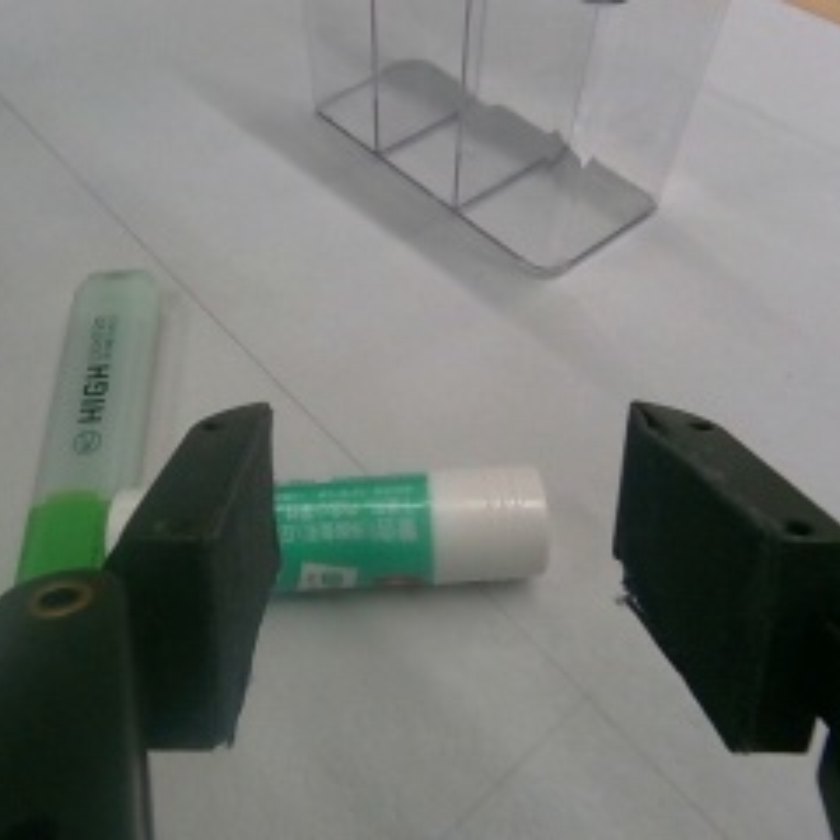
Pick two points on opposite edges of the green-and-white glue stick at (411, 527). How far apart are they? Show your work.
Real size ~ 2.4 cm
Edges: (408, 476), (415, 584)
Apparent size = sqrt((415 - 408)**2 + (584 - 476)**2) = 108 px
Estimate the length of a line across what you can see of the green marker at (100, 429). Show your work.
Real size ~ 2.3 cm
Edges: (51, 420), (140, 438)
Apparent size = sqrt((140 - 51)**2 + (438 - 420)**2) = 91 px
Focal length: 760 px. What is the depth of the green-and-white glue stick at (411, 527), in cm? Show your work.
Distance = focal length * real size / apparent size = 760 * 2.4 / 108 = 16.9 cm
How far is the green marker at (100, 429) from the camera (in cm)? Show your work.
Distance = focal length * real size / apparent size = 760 * 2.3 / 91 = 19.2 cm
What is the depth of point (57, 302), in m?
0.24
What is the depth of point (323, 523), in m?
0.16
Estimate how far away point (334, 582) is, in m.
0.17
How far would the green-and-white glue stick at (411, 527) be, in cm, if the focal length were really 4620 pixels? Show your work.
Distance = focal length * real size / apparent size = 4620 * 2.4 / 108 = 102.7 cm
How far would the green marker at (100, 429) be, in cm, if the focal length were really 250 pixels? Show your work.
Distance = focal length * real size / apparent size = 250 * 2.3 / 91 = 6.3 cm
